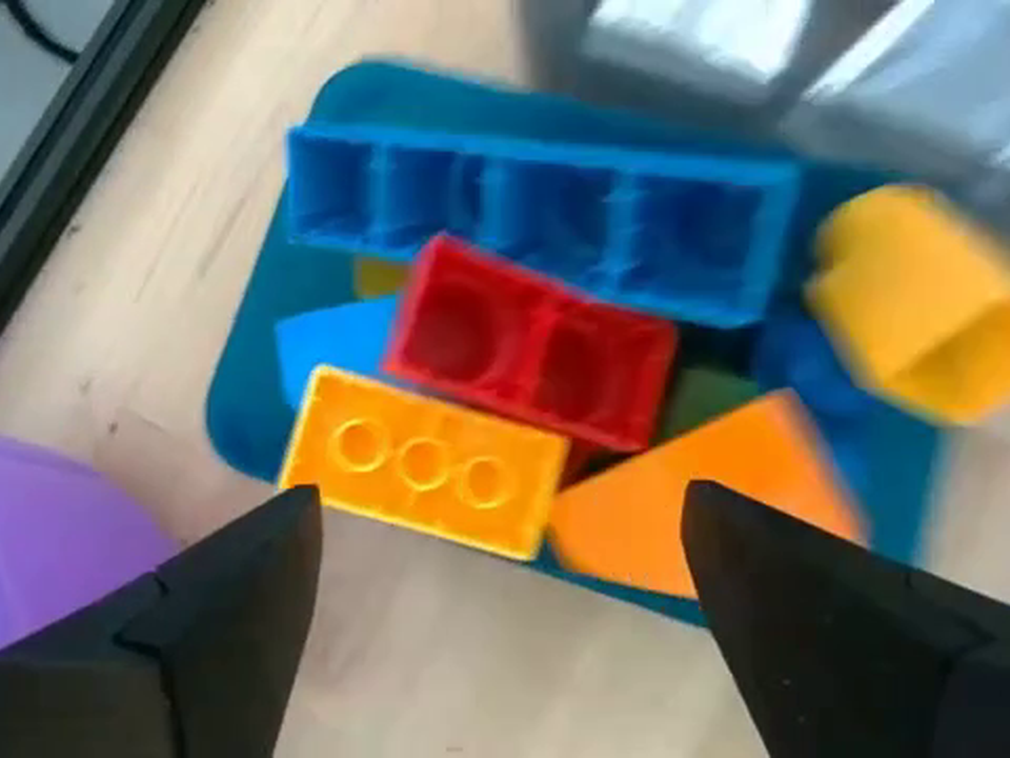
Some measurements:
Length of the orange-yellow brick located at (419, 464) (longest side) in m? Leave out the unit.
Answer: 0.065
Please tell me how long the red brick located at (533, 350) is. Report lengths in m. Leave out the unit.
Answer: 0.068
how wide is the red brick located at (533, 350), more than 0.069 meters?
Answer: nope
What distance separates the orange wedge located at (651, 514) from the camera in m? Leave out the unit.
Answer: 0.157
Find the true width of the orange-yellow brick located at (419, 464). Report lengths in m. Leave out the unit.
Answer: 0.032
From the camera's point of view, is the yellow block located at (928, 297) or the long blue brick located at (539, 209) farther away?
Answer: long blue brick
